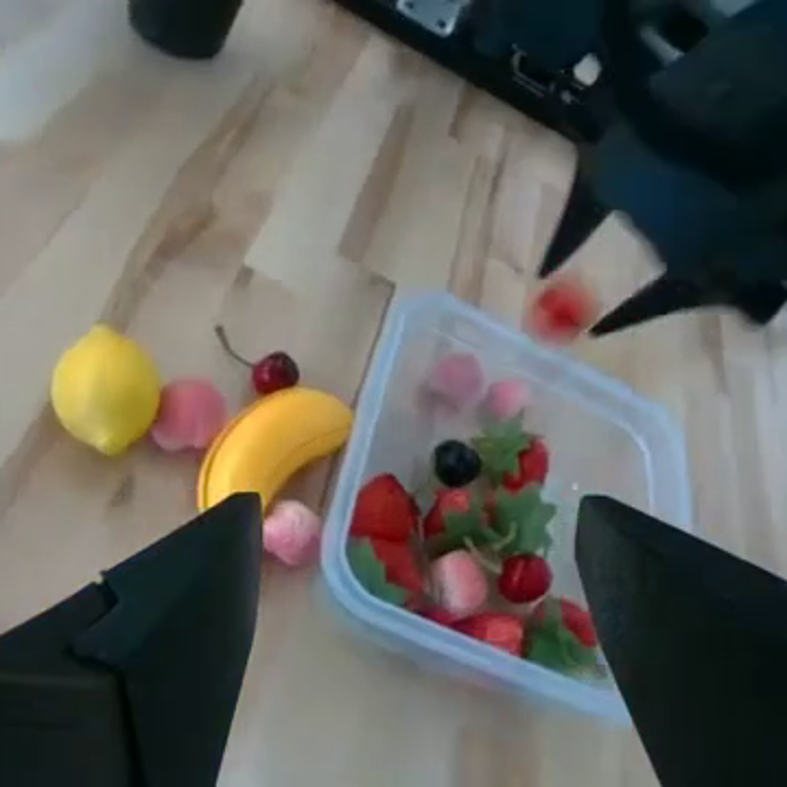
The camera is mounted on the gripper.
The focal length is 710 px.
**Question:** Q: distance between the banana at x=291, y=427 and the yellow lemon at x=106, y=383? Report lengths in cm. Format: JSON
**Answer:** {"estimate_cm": 8.2}

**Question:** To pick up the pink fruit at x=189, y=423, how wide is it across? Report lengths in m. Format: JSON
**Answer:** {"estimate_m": 0.030}

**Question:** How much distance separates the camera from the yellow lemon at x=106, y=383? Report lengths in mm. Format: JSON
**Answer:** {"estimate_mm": 286}

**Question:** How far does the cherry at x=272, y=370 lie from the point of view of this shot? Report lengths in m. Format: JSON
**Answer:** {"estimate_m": 0.346}

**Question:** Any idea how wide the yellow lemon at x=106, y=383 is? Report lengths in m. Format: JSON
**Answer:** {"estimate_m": 0.045}

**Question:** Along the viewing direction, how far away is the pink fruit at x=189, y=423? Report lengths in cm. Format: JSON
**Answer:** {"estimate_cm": 30.8}

